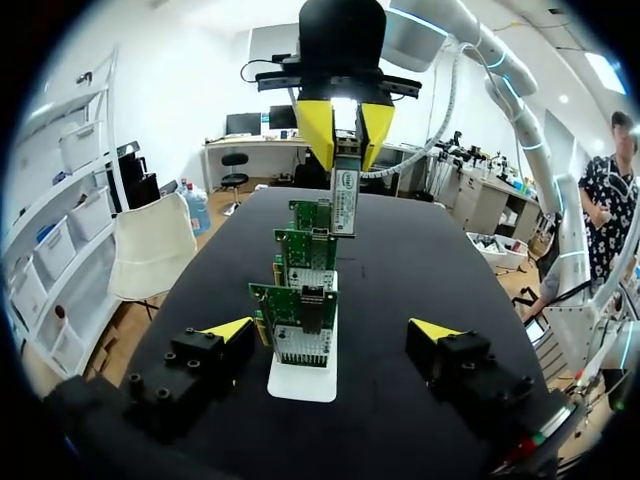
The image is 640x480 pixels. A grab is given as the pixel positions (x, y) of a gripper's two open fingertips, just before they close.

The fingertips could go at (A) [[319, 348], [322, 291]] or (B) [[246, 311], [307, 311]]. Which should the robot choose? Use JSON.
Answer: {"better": "A", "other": "finger_hits_object"}

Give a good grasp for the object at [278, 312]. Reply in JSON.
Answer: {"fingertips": [[249, 300], [341, 325]]}

